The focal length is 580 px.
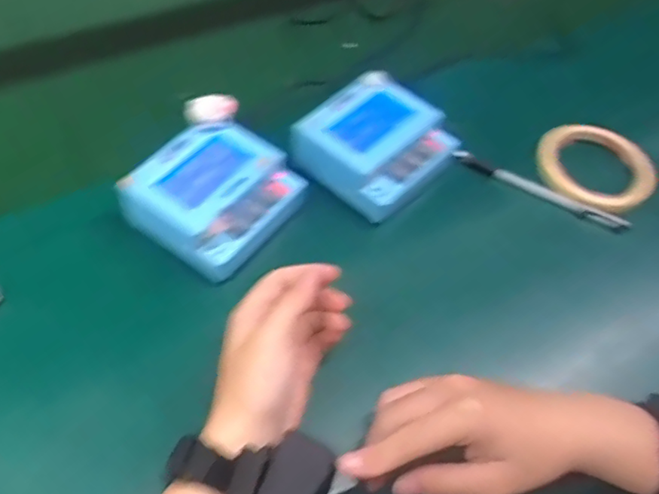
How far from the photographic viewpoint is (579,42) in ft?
2.52

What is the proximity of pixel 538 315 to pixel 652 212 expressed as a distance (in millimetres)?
129

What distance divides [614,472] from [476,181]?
0.856 feet

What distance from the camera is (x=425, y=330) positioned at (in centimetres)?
59.7

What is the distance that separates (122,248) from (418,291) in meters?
0.29

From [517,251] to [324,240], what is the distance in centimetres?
17.8

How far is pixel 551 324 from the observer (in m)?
0.55

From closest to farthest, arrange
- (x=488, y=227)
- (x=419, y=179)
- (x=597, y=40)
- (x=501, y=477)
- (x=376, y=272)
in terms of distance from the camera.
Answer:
(x=501, y=477), (x=419, y=179), (x=488, y=227), (x=376, y=272), (x=597, y=40)

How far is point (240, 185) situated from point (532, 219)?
25.6 centimetres

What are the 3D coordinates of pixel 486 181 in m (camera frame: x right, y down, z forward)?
(0.136, -0.058, 0.520)

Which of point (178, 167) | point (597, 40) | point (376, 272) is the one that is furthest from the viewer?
point (597, 40)

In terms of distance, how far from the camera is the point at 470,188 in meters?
0.52

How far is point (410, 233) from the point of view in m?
0.57

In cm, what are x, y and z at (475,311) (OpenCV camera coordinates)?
(14.1, 6.2, 57.5)

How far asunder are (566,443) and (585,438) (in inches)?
0.48

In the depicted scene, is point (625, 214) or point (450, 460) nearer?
point (450, 460)

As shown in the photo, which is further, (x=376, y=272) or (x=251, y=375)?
(x=376, y=272)

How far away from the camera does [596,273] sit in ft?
1.67

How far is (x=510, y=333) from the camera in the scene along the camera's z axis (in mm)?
570

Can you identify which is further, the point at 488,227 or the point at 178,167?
the point at 488,227

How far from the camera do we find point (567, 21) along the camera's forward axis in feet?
2.47

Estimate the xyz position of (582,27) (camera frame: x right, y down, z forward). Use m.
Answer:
(0.311, -0.270, 0.737)

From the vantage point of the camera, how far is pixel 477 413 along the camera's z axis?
0.33 meters
